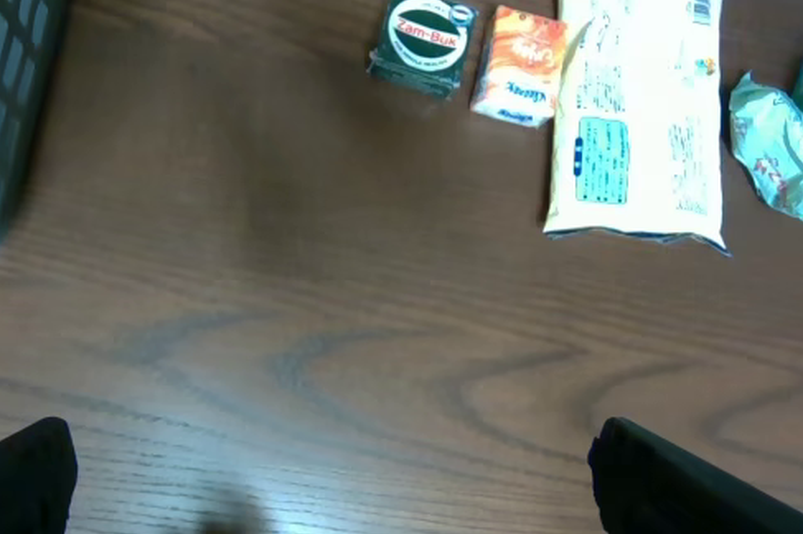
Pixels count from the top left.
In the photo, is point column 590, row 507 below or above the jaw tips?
In the photo, point column 590, row 507 is below the jaw tips.

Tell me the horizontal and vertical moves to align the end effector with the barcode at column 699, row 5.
Translate 264 millimeters right and 70 millimeters up.

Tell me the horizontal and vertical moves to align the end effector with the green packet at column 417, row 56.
Translate 60 millimeters right and 38 millimeters up.

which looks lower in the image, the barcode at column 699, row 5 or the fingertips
The fingertips are lower in the image.

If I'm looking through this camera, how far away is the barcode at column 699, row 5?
Close to 377 millimeters.

